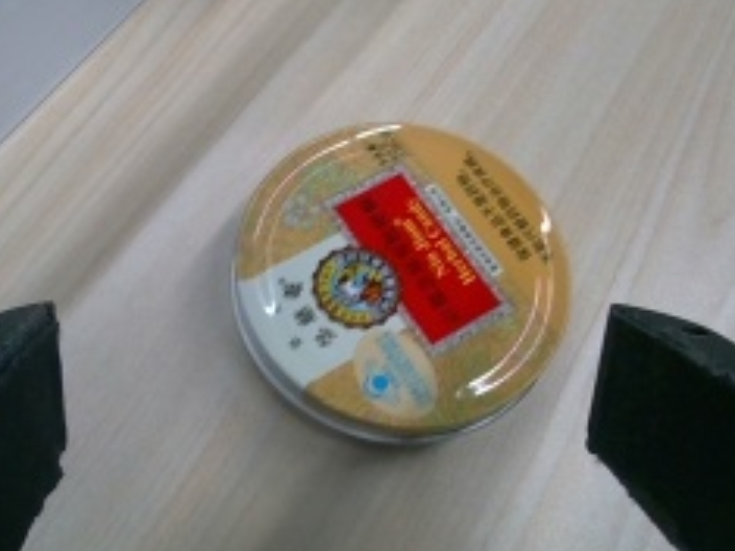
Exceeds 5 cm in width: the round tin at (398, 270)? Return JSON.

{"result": true}

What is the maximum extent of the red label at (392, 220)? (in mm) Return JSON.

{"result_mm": 36}

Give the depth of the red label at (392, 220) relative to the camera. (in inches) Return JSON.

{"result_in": 5.7}

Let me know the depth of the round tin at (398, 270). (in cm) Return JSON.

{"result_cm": 14.0}

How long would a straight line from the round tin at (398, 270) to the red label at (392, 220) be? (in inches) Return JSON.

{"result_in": 0.5}

